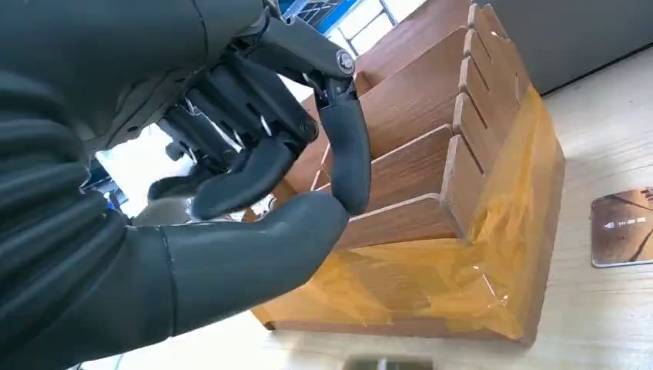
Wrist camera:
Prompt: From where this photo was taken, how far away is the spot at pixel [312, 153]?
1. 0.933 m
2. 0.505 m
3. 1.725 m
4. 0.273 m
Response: 4.

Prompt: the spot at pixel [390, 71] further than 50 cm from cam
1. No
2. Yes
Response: 1.

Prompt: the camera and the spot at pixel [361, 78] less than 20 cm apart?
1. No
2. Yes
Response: 1.

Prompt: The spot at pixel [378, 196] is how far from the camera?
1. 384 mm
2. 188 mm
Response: 2.

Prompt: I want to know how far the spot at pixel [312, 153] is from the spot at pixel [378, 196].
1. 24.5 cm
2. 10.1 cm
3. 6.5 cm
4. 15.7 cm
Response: 2.

